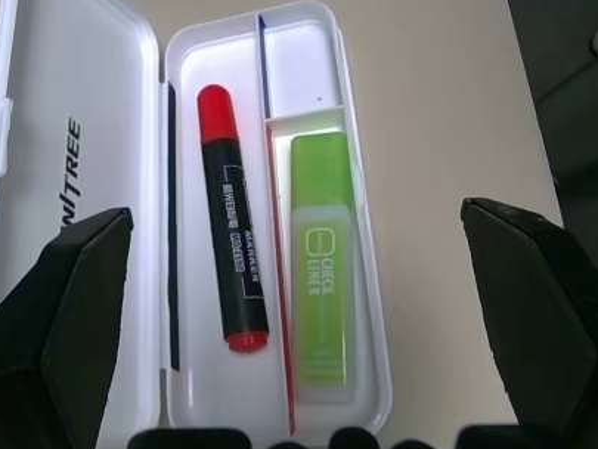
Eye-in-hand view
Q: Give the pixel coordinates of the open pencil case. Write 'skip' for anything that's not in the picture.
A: [77, 37]
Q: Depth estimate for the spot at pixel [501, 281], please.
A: 0.106 meters
